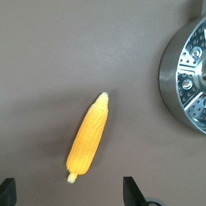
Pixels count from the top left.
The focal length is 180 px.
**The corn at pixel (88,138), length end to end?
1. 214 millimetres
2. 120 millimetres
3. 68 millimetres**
1. 214 millimetres

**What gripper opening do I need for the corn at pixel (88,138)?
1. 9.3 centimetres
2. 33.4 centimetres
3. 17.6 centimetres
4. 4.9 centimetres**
4. 4.9 centimetres

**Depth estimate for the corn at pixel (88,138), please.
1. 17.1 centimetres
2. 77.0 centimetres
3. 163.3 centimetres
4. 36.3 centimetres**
4. 36.3 centimetres

